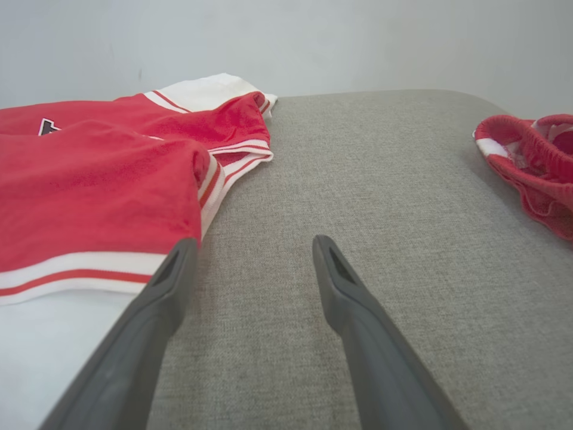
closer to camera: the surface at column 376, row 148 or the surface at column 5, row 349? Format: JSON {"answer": "surface at column 5, row 349"}
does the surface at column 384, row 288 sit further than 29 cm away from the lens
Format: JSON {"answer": false}
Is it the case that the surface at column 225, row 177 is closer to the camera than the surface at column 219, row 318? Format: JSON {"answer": false}
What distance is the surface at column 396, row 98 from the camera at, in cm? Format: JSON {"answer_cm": 35.9}
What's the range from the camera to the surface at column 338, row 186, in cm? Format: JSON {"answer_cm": 19.8}
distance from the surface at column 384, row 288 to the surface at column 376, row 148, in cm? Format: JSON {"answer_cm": 13.7}
